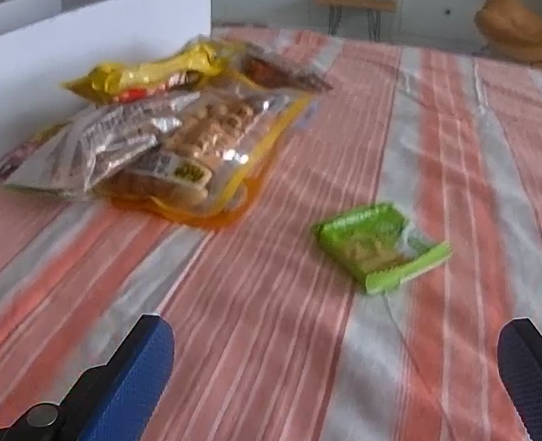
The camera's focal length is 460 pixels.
- larger camera distance pixel (122, 174) or pixel (47, 288): pixel (122, 174)
- camera distance difference pixel (286, 235) vs pixel (266, 398) (millimeters): 89
- pixel (518, 389) depth estimate (millimeters): 88
- pixel (487, 249) z-depth (millimeters): 241
- depth at pixel (119, 55) (millimeters): 469
